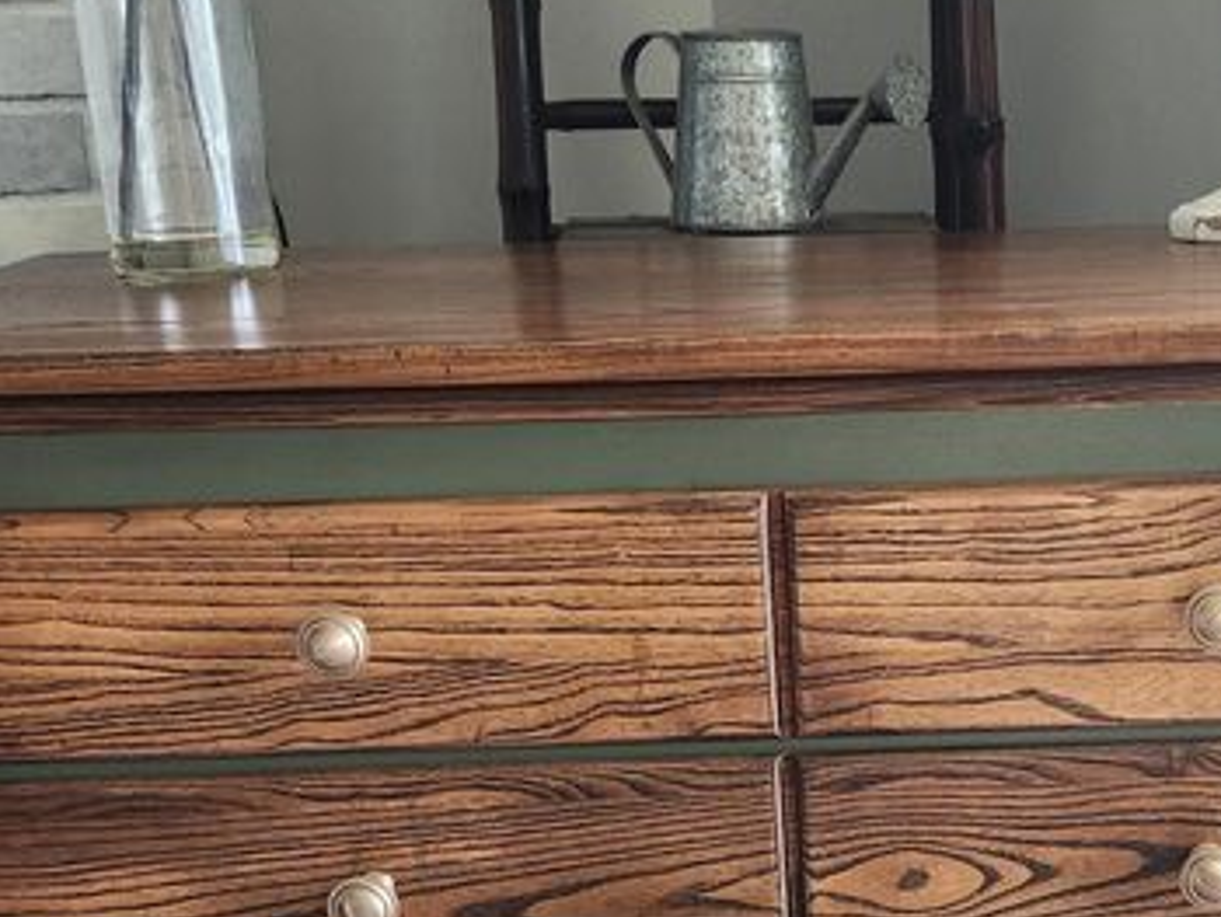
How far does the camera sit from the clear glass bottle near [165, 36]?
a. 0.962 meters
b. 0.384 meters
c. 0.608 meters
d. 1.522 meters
d
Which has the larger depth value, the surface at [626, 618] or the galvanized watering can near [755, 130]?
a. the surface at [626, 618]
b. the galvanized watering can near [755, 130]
b
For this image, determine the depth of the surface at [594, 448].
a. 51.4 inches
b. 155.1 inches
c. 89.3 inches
a
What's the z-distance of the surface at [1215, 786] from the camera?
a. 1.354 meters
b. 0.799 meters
a
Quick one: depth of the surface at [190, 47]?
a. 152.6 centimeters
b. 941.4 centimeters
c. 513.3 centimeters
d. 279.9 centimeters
a
